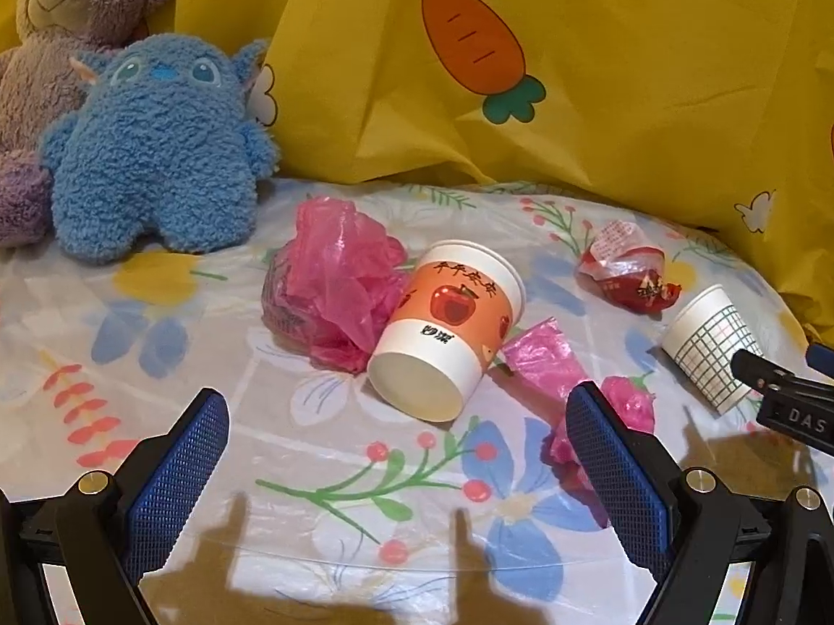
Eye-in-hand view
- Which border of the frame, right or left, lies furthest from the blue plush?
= right
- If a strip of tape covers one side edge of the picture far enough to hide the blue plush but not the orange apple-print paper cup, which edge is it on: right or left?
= left
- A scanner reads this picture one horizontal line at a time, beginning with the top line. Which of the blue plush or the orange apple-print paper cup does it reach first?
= the blue plush
